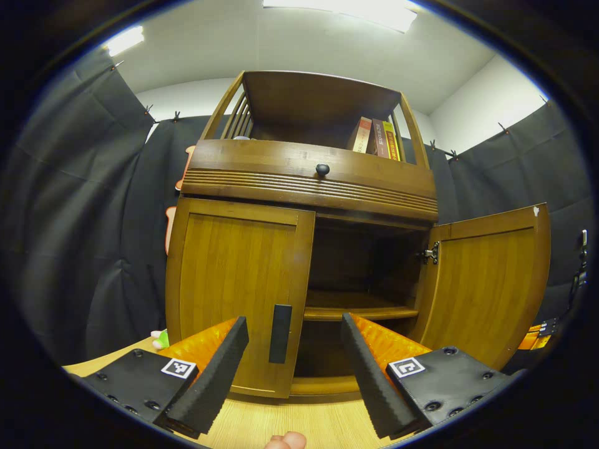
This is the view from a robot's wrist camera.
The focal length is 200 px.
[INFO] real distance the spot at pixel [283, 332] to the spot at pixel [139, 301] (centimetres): 91.9
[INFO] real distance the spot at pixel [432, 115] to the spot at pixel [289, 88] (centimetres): 211.7
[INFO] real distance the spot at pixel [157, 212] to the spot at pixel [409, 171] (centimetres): 109.3
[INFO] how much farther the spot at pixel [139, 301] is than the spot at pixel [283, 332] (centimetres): 40.5
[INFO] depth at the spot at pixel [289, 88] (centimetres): 57.4
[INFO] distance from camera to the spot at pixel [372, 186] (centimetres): 38.4
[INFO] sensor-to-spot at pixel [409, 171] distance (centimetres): 39.9
